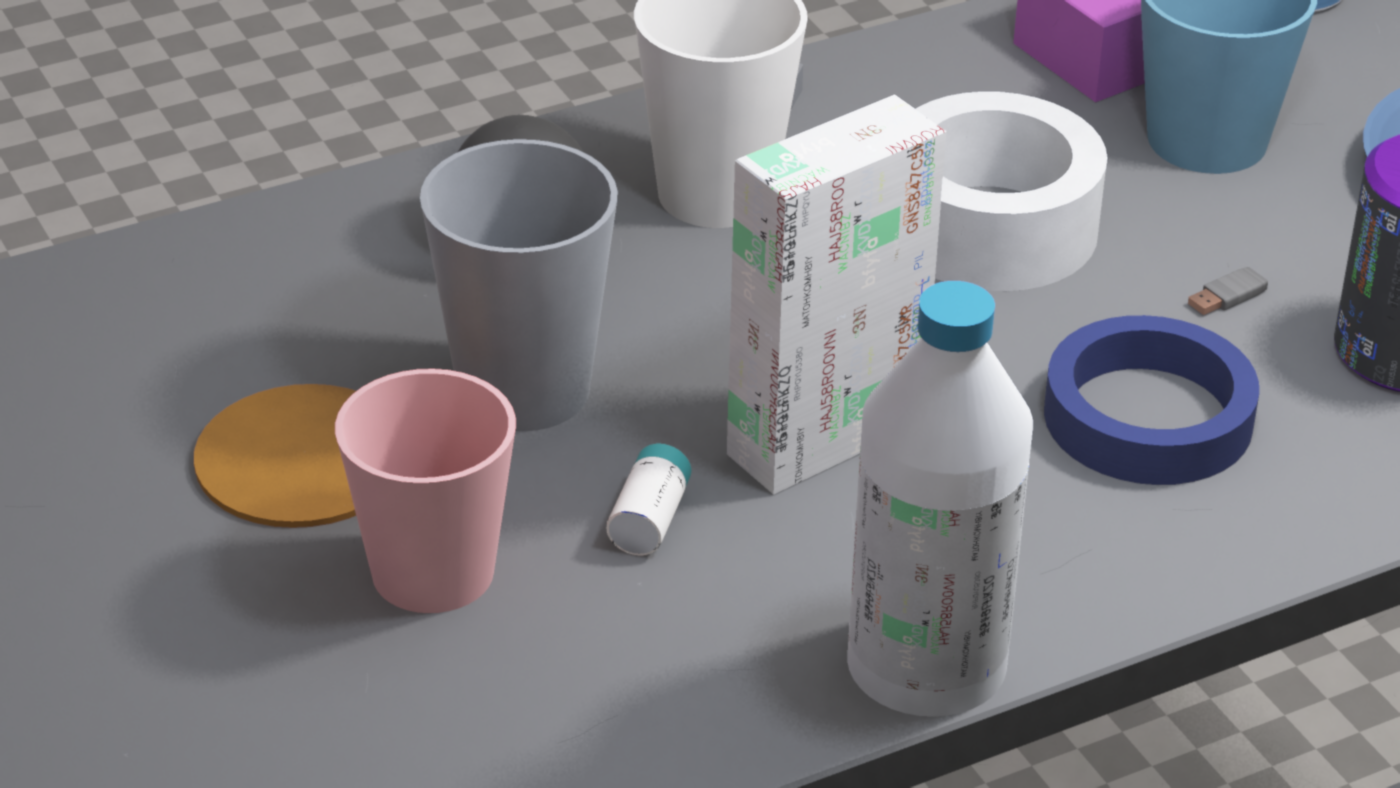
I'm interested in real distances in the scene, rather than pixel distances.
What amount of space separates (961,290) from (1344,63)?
58.0 centimetres

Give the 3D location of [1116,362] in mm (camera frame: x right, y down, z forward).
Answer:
(203, -15, 1511)

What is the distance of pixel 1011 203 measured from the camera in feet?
5.055

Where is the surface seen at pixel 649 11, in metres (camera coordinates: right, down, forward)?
(-0.026, -0.194, 1.576)

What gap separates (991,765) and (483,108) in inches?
38.73

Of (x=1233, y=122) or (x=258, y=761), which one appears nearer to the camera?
(x=258, y=761)

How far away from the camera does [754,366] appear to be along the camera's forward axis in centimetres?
140.7

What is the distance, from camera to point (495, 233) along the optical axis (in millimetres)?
1479

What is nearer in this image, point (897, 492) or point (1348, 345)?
point (897, 492)

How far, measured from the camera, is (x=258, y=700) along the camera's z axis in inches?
52.19

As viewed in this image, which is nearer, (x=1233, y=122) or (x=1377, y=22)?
(x=1233, y=122)

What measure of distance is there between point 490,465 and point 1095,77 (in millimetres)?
522

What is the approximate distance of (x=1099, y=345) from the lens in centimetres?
149.7

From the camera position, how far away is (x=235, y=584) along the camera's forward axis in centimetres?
138.3

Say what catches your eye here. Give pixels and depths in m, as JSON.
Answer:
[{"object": "cup", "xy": [435, 518], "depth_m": 1.325}, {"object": "coaster", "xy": [277, 457], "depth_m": 1.446}]

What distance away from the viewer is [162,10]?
314.7cm

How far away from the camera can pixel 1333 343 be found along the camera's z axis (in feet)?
5.034

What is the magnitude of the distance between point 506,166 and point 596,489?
159 mm
